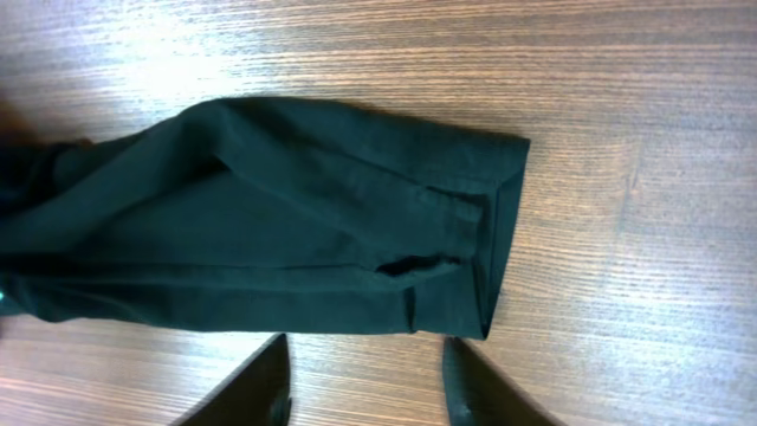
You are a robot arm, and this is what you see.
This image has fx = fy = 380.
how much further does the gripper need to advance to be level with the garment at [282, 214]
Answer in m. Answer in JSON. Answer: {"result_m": 0.147}
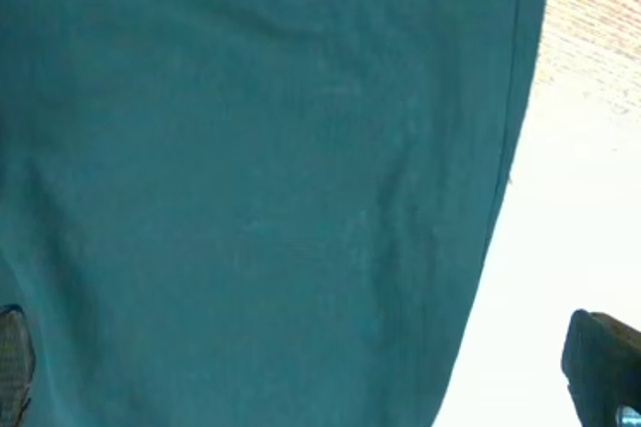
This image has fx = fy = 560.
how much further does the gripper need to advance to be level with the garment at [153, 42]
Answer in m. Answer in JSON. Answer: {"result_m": 0.174}
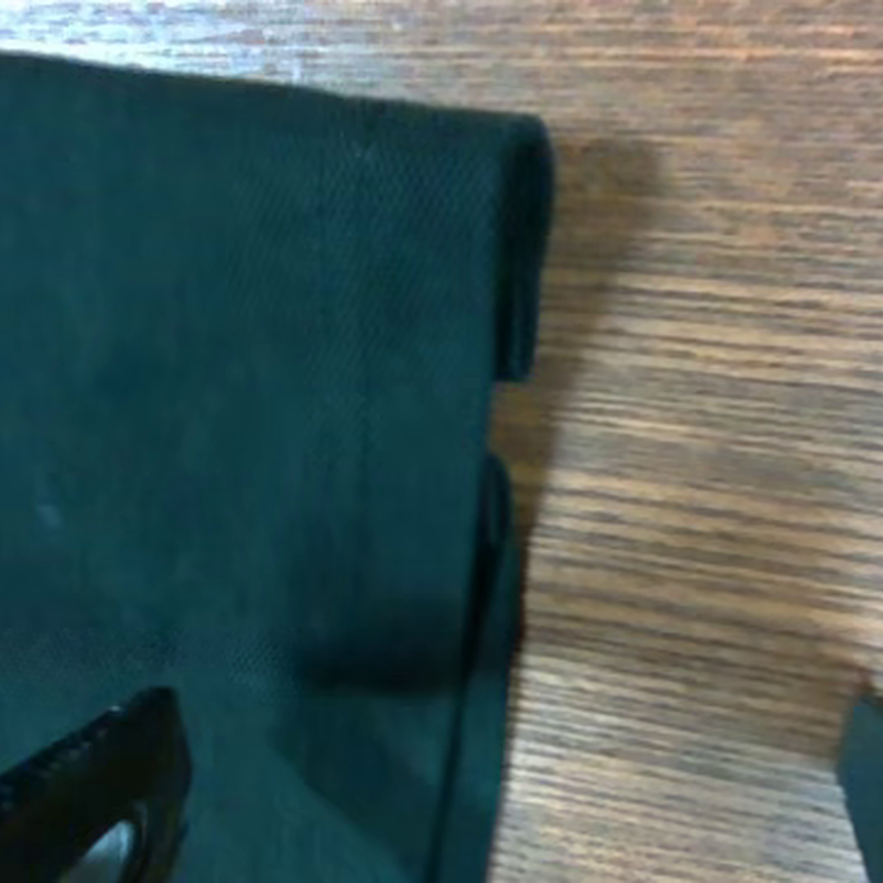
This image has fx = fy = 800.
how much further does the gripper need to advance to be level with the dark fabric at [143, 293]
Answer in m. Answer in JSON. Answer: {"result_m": 0.024}
